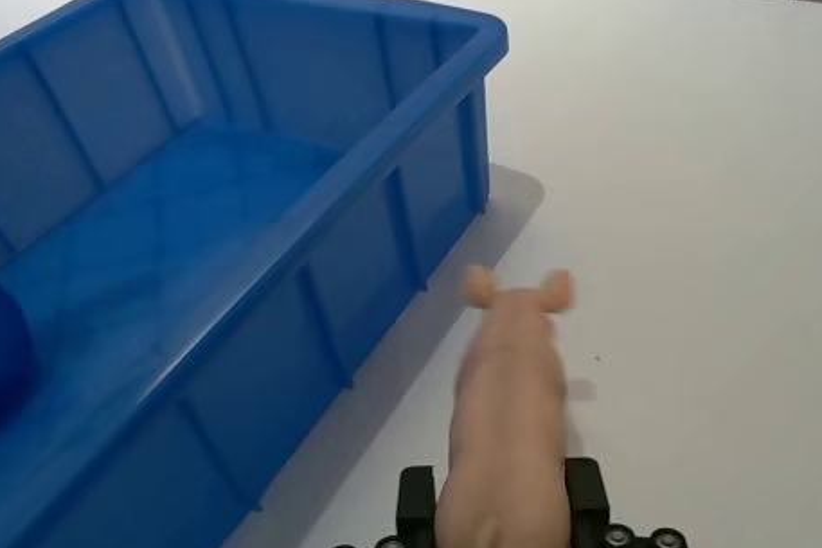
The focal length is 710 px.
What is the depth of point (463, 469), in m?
0.162
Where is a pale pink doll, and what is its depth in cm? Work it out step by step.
Pixel: (511, 417)
Edge pixels: (450, 449), (567, 449)
Span in the image = 567 - 450 = 117 px
True span ≈ 2.8 cm
Depth = focal length * true span / span in the image = 710 * 2.8 / 117 = 17.0 cm
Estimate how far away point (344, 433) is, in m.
0.217
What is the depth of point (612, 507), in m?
0.198
